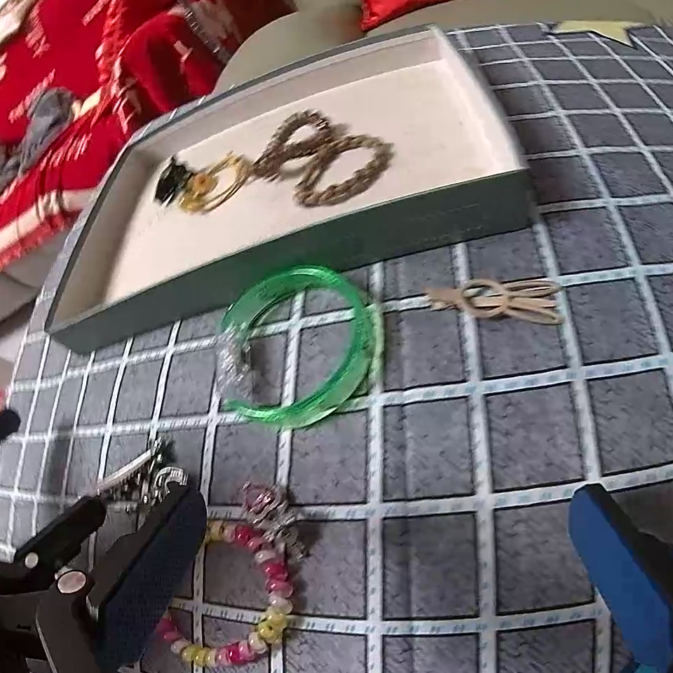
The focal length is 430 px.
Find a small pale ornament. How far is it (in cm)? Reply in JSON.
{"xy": [498, 301], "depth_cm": 17.1}
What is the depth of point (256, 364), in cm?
19.4
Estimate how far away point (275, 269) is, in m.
0.195
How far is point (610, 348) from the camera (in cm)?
15.1
